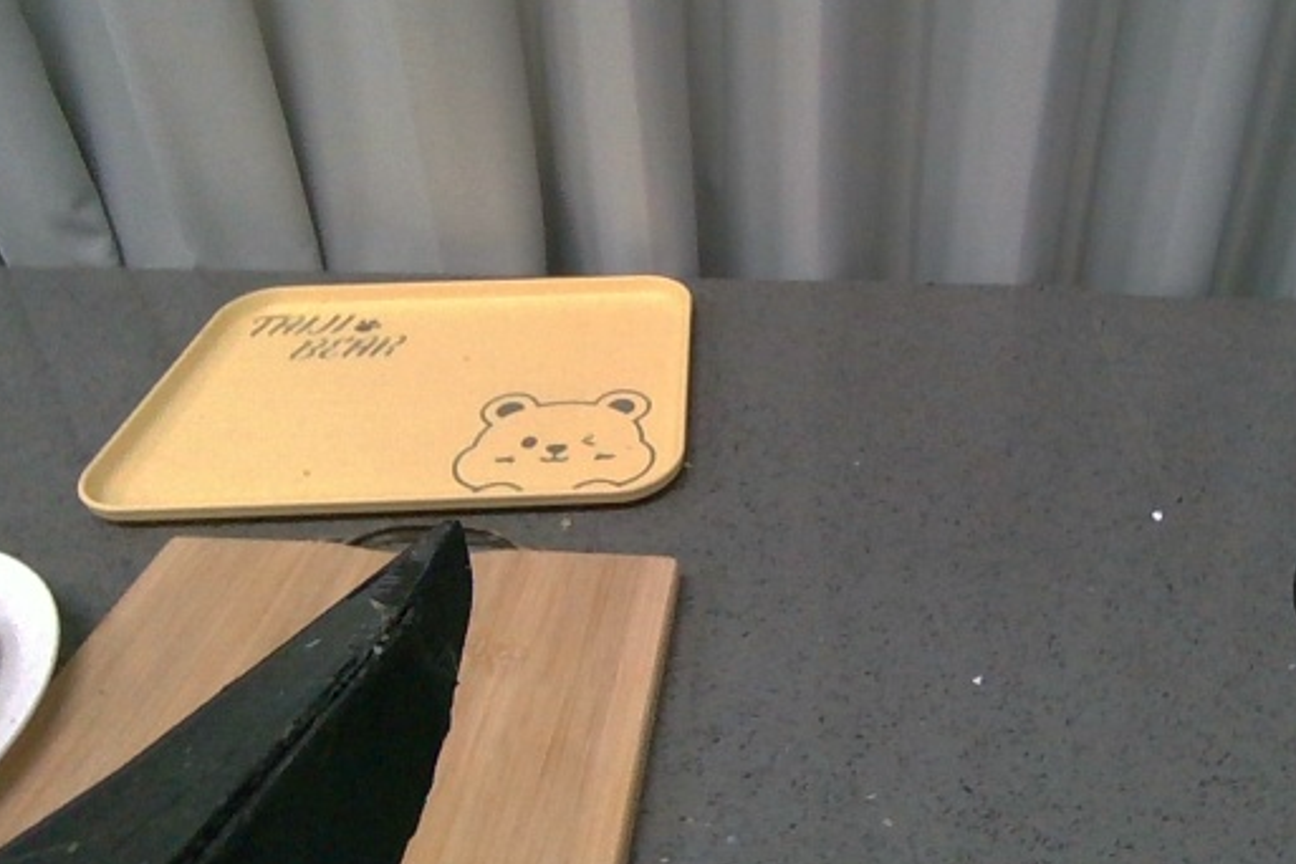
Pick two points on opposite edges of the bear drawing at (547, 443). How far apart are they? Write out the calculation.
Actual size ≈ 10.0 cm
Opposite edges: (465, 447), (644, 439)
Apparent size = √((644 − 465)² + (447 − 439)²) = 179 px
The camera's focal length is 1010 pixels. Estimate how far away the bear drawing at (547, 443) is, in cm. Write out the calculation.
Depth = focal length × actual size / apparent size = 1010 × 10.0 / 179 = 56.4 cm
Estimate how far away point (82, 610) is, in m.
0.46
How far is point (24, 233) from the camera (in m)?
0.72
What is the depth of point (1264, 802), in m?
0.37
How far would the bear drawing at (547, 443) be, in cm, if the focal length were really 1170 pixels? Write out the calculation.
Depth = focal length × actual size / apparent size = 1170 × 10.0 / 179 = 65.4 cm
